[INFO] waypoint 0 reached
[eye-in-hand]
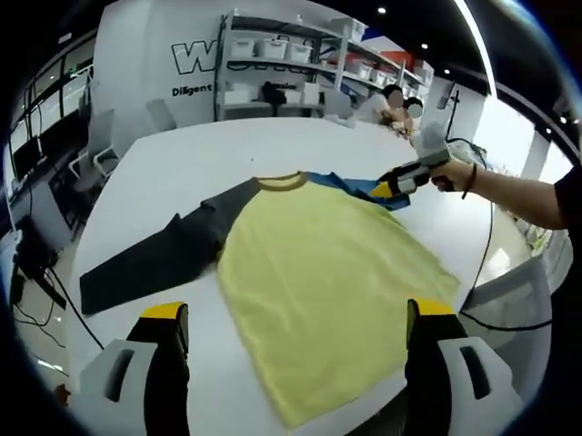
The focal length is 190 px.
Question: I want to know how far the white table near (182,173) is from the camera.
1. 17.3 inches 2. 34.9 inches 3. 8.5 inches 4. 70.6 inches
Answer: 1.

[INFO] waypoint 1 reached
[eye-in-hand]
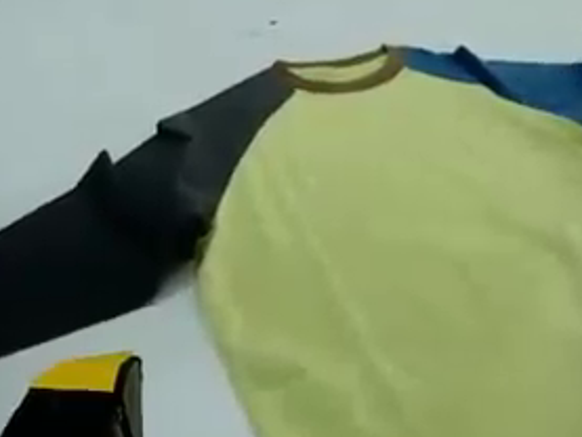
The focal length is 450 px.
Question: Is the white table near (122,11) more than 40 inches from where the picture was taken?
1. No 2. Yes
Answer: 1.

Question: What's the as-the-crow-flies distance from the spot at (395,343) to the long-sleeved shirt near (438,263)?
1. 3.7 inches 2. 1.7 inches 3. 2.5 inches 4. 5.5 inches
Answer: 3.

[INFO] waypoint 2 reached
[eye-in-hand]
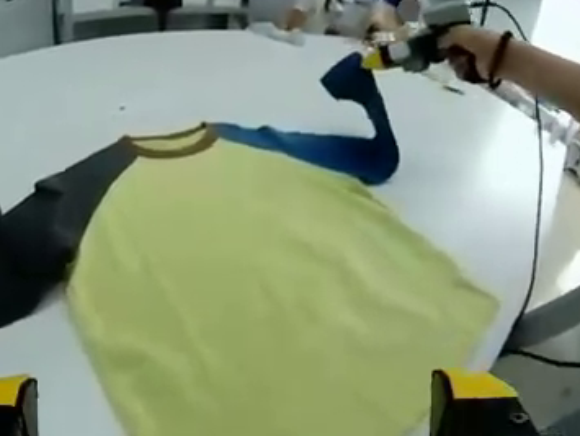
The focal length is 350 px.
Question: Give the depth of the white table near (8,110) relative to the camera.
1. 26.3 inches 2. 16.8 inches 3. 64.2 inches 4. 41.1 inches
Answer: 2.

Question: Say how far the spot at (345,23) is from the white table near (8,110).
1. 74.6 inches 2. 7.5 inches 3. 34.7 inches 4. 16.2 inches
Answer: 1.

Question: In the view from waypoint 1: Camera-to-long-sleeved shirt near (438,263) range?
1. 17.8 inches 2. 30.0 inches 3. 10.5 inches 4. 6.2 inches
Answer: 3.

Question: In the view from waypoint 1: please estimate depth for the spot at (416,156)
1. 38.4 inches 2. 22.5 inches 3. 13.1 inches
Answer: 3.

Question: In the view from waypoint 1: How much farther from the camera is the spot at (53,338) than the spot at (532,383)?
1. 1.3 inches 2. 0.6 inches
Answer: 1.

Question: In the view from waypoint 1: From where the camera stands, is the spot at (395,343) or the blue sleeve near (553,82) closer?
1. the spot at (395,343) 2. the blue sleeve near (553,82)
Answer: 1.

